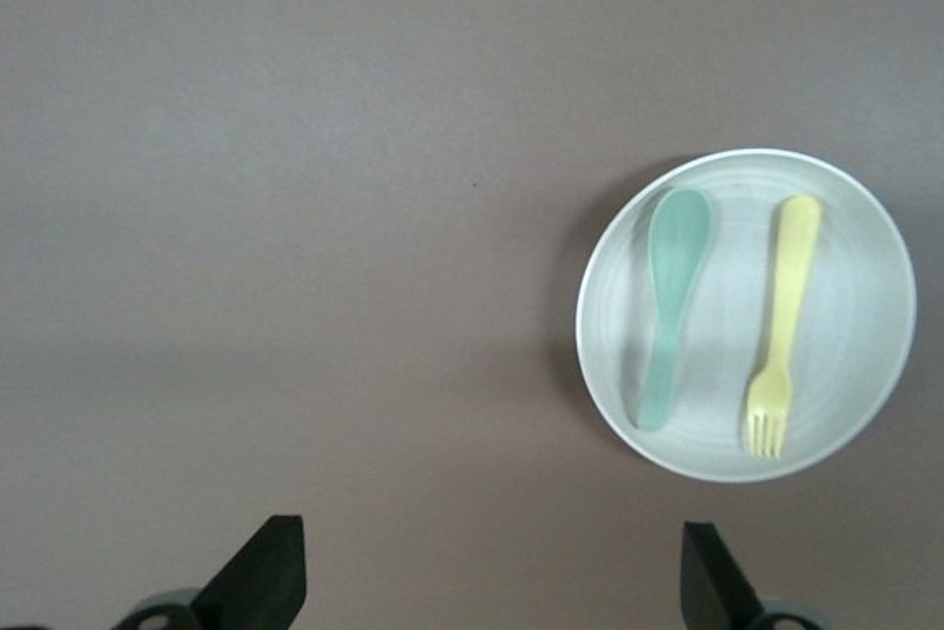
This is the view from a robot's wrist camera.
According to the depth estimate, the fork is 15.8 inches from the camera.
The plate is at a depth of 15.6 inches.
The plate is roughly 7.9 inches across.
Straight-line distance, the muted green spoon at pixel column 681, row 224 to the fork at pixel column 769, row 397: 5.0 inches.
